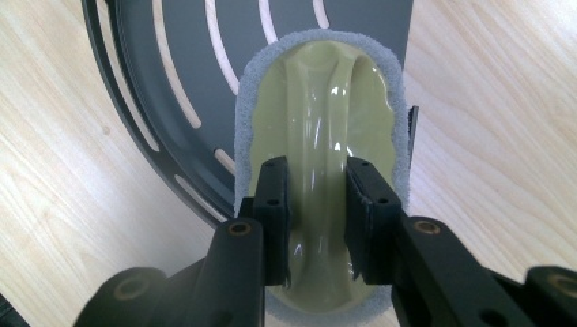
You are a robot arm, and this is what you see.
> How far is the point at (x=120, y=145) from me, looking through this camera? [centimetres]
23 cm.
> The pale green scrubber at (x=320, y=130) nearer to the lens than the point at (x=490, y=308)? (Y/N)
N.
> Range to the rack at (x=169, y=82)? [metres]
0.22 m.
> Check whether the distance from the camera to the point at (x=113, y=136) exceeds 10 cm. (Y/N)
Y.
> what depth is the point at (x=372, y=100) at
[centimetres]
12 cm.
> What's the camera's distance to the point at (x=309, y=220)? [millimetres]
96 mm.
